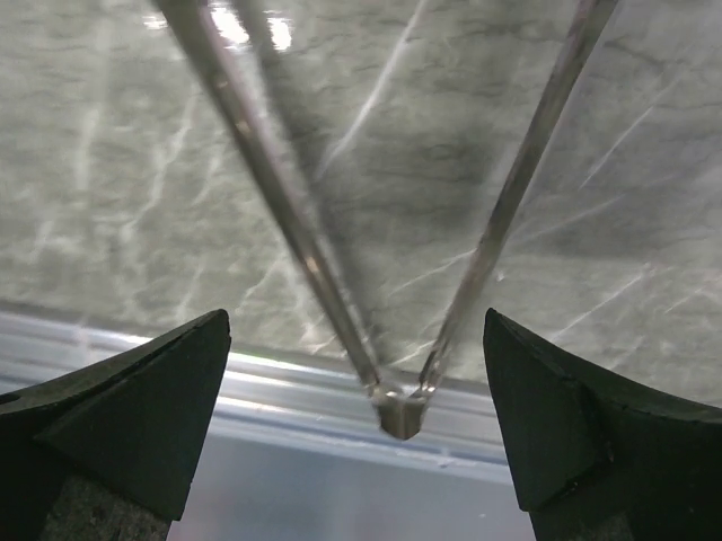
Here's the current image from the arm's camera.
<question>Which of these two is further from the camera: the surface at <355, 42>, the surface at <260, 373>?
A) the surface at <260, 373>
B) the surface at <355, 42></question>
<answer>A</answer>
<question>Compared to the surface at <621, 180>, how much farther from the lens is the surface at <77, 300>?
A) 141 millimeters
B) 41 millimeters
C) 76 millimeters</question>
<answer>C</answer>
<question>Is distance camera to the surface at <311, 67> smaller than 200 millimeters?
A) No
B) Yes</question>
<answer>B</answer>
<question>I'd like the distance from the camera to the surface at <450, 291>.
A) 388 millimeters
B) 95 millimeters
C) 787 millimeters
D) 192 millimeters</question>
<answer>D</answer>
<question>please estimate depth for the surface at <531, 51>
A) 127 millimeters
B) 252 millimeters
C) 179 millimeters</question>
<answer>A</answer>
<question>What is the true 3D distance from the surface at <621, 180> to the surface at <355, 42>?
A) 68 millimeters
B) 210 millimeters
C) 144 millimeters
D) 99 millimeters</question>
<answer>D</answer>
